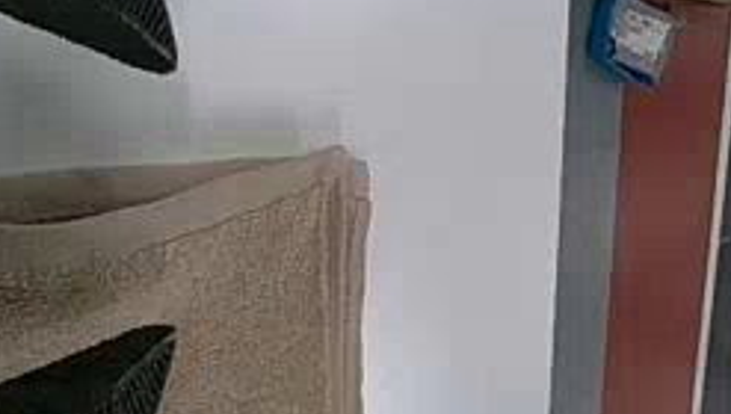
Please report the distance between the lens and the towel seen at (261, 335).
Somewhere near 0.250 m.
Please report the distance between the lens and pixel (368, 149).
Somewhere near 0.285 m.
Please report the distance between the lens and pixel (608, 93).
Somewhere near 1.896 m.
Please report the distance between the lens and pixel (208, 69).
Somewhere near 0.234 m.
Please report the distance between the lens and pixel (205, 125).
Somewhere near 0.237 m.
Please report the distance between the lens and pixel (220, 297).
Somewhere near 0.234 m.
